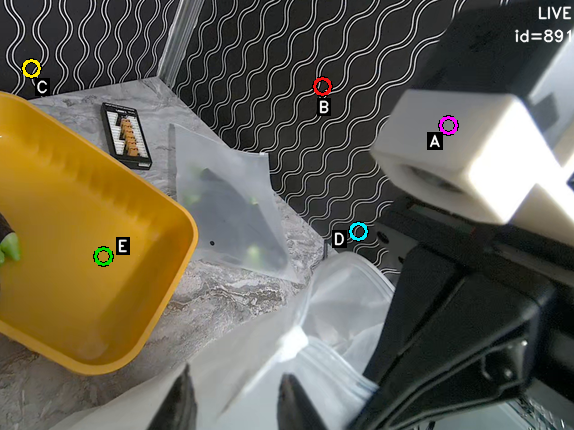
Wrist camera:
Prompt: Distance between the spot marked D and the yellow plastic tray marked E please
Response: 56.3 centimetres.

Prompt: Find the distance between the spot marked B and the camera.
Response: 65.8 centimetres.

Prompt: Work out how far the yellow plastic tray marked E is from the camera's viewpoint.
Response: 39.2 centimetres.

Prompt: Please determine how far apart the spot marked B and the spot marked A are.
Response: 61.9 centimetres.

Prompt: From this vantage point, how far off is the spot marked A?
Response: 8.4 centimetres.

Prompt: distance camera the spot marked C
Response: 46.0 centimetres.

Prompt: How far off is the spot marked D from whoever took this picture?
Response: 76.3 centimetres.

